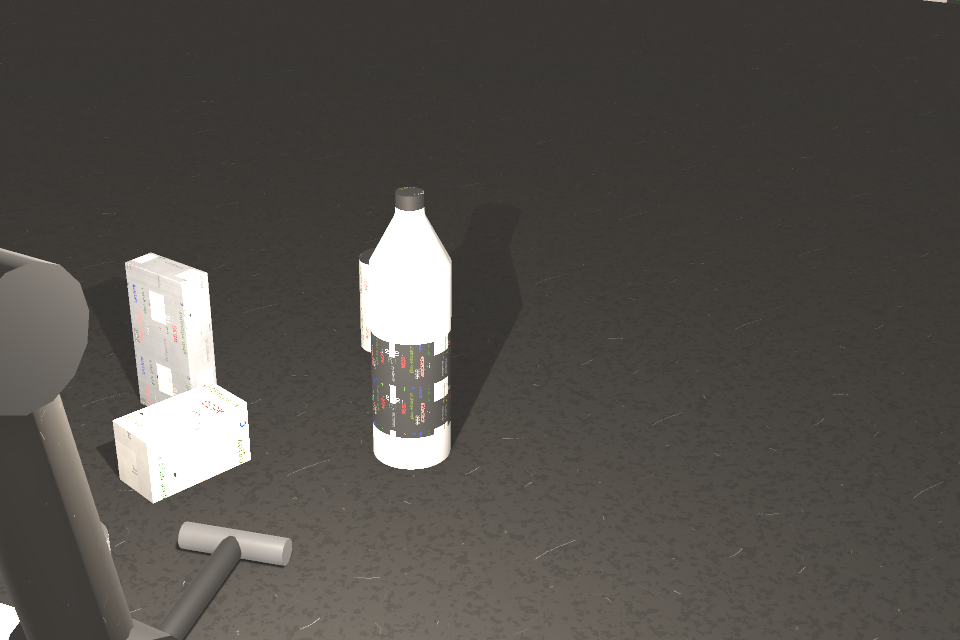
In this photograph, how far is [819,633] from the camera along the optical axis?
1.175 meters

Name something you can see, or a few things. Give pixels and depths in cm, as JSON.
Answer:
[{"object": "box", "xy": [182, 441], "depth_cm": 135.1}, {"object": "hammer", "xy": [218, 567], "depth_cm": 121.3}]

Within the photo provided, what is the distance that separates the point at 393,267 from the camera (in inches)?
52.06

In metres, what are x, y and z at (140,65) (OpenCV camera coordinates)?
(-0.800, -0.600, 3.002)

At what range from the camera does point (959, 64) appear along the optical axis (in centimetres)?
313.3

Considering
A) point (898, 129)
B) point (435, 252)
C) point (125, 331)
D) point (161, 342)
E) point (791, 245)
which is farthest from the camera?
point (898, 129)

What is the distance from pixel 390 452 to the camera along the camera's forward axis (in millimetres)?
1416

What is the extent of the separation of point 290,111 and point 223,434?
1410 millimetres

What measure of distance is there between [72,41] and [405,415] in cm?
220.1

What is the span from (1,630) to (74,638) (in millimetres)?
336

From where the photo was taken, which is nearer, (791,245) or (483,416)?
(483,416)

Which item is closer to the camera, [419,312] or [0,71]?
[419,312]

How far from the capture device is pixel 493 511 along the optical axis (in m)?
1.347

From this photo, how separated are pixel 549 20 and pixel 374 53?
607 millimetres

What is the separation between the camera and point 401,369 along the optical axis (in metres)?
1.366

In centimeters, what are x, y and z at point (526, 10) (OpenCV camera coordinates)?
(13.2, -88.1, 362.6)

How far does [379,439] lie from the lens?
4.667 feet

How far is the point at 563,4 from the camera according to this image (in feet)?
12.168
